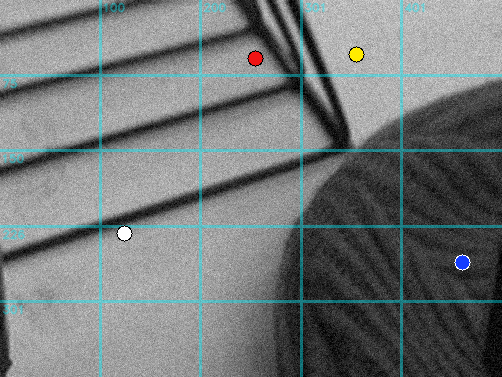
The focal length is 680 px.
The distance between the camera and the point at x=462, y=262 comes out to 19 cm.
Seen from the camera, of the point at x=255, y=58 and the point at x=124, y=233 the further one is the point at x=255, y=58.
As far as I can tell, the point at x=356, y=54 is 26 cm from the camera.
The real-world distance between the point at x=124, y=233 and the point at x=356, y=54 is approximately 11 cm.
